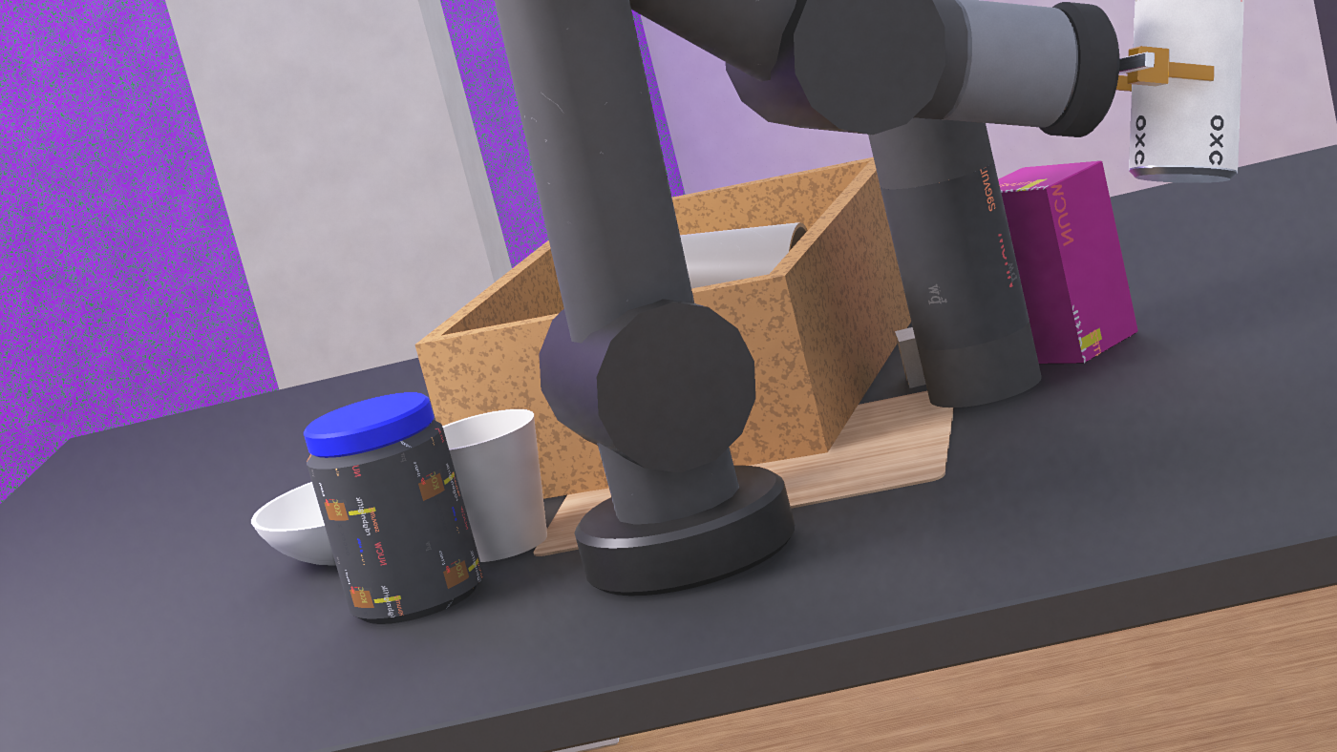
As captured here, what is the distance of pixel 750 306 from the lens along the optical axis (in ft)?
5.285

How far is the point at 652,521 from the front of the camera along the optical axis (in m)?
1.443

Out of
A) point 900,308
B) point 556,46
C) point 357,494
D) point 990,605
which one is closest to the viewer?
point 990,605

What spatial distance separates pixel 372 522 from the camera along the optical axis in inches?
58.40

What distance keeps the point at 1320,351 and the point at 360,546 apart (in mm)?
608

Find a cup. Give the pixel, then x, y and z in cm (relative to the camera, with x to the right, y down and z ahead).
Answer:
(499,481), at (-10.4, 6.5, 155.7)

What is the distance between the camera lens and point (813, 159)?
5023 millimetres

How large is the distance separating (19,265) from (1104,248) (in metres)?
2.688

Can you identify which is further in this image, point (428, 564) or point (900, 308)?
point (900, 308)

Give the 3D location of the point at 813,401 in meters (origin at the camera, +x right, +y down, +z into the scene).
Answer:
(0.093, 0.016, 1.618)

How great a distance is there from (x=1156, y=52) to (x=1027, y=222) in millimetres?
210

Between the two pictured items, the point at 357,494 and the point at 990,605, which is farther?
the point at 357,494

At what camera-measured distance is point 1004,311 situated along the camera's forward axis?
1.636 m

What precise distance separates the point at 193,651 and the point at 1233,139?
71.2cm

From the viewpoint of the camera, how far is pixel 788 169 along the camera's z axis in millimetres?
5070

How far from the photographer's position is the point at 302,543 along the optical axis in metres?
1.623

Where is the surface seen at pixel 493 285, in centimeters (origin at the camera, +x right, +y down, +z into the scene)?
(-12.7, -6.5, 182.1)

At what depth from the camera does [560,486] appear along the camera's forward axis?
168.2 cm
